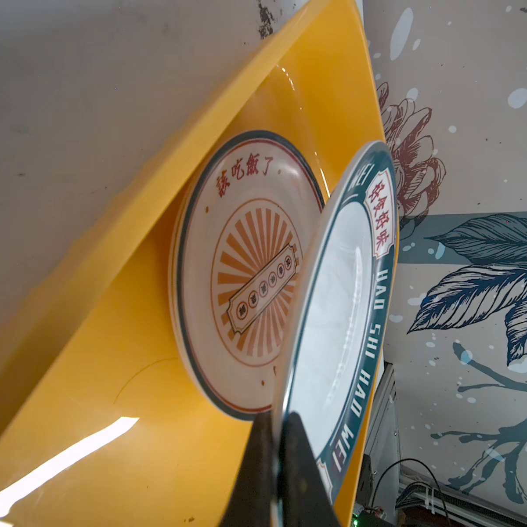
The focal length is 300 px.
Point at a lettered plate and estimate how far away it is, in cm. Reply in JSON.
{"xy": [248, 218], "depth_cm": 19.9}
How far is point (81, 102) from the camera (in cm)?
12.8
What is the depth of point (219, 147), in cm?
15.7
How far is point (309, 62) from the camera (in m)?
0.24
